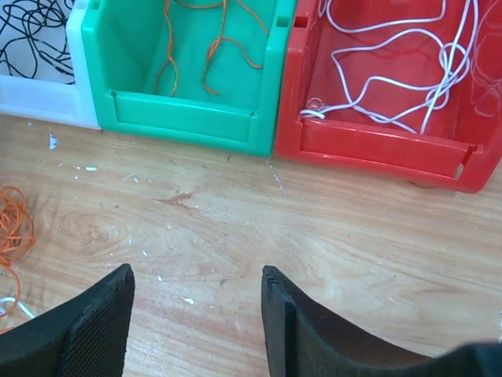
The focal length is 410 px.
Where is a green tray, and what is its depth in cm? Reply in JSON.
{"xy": [228, 122], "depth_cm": 24.8}
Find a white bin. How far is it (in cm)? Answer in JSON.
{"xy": [40, 98], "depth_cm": 27.9}
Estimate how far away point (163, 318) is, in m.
0.274
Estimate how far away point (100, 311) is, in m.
0.103
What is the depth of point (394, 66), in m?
0.274
